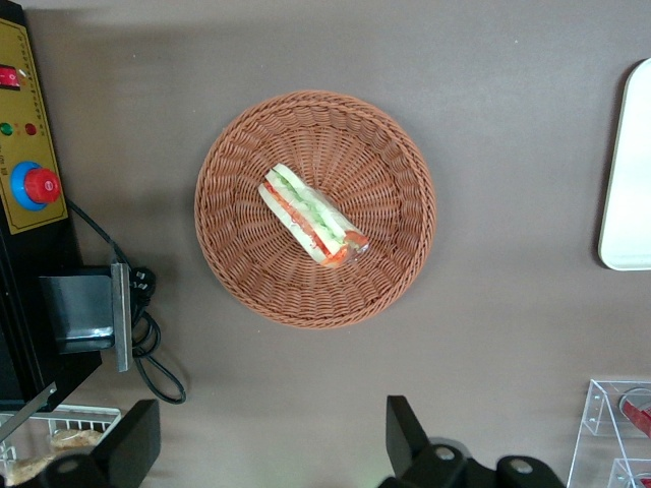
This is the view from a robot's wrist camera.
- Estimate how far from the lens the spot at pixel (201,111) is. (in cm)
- It's about 49.8 cm away.
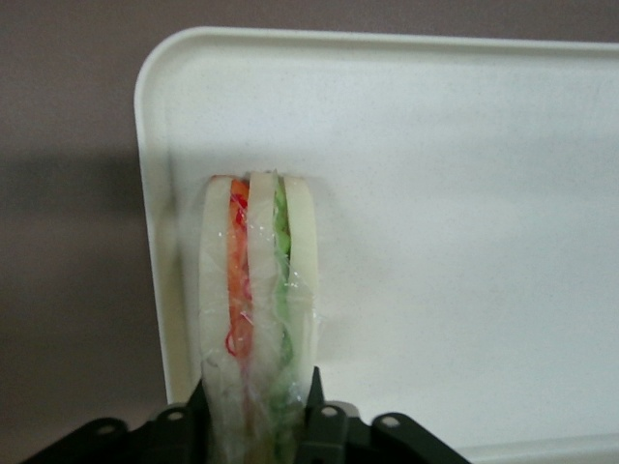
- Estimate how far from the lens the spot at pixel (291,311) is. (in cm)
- It's about 13.7 cm away.
